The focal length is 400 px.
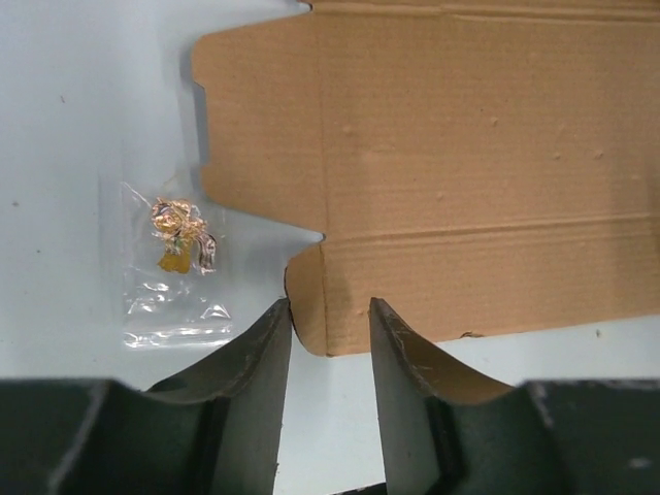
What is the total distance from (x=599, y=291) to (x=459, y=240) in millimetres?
78

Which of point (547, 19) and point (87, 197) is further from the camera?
point (547, 19)

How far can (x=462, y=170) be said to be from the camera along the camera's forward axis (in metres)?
0.17

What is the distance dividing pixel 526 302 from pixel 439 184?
0.07 metres

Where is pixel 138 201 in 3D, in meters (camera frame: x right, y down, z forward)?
(-0.072, -0.020, 0.148)

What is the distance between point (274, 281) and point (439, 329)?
0.244ft

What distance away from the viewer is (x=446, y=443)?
52 mm

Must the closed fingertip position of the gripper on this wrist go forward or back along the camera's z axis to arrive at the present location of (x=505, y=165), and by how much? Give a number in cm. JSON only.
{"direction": "forward", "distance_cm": 2.3}

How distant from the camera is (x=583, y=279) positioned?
18.5 cm

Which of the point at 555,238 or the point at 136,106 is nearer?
the point at 136,106

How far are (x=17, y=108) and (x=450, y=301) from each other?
180 mm

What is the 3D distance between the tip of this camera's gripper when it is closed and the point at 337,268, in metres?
0.02

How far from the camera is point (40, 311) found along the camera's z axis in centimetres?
14.5

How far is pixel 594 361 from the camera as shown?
7.57 inches

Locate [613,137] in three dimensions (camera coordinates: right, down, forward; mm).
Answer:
(129, -54, 180)

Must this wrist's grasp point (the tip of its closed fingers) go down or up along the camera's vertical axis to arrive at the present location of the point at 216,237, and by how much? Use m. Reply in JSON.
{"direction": "up", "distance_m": 0.024}

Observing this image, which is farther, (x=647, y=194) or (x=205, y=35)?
(x=647, y=194)

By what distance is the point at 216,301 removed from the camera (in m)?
0.16

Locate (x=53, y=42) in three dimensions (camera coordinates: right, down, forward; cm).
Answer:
(-9.8, -7.5, 13.9)

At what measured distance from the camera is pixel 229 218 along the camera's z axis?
15.5 centimetres

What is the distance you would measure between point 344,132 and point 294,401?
11.2 cm

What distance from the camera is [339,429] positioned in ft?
0.56

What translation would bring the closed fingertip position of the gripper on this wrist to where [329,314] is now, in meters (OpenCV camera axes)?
(0.001, 0.006, 0.014)

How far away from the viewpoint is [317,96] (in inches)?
6.10

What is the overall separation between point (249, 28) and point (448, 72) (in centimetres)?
8.1
